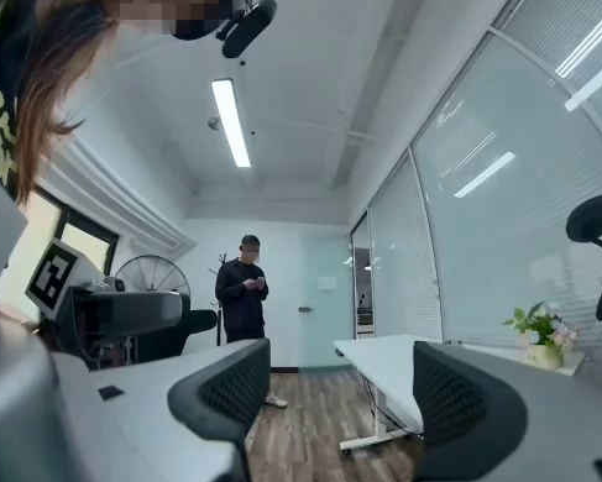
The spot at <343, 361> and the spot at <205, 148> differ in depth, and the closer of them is the spot at <343, 361>.
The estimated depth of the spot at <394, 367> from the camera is 1.7 ft.
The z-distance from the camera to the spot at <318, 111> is 6.9 ft.
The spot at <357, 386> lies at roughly 5.7 ft from the camera.
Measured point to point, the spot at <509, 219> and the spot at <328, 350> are 8.4 ft apart.
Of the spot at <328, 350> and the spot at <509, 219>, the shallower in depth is the spot at <509, 219>.
